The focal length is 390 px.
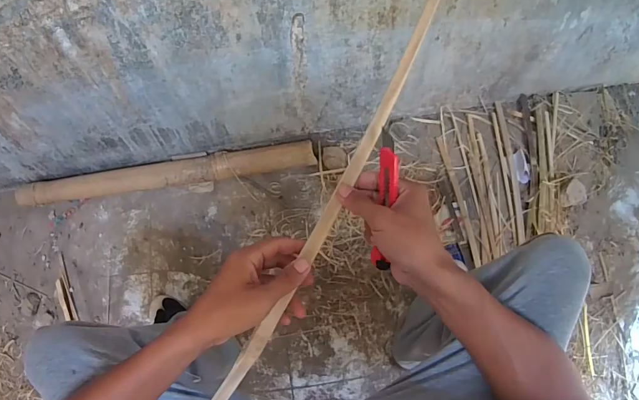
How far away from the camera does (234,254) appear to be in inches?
14.49

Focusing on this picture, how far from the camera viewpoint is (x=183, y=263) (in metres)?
0.85

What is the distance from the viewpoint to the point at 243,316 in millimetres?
336

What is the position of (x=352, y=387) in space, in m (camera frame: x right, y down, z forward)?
(0.080, 0.396, 0.747)

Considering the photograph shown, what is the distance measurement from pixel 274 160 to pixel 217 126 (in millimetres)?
157

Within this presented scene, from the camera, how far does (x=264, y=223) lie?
0.88 m

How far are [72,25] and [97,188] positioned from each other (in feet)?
1.53

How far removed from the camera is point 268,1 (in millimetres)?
578

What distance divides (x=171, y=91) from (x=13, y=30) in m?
0.35

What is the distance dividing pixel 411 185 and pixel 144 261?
703 mm

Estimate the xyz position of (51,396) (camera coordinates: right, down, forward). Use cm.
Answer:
(-28.6, 23.3, 31.3)

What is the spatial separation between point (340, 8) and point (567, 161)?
765 millimetres

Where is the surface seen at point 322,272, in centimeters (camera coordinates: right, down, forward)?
(0.8, 15.7, 83.1)

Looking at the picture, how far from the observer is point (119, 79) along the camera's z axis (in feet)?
2.13

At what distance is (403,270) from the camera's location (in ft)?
1.17

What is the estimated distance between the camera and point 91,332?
0.37 m

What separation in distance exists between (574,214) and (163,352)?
39.10 inches

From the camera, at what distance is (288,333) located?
0.80 metres
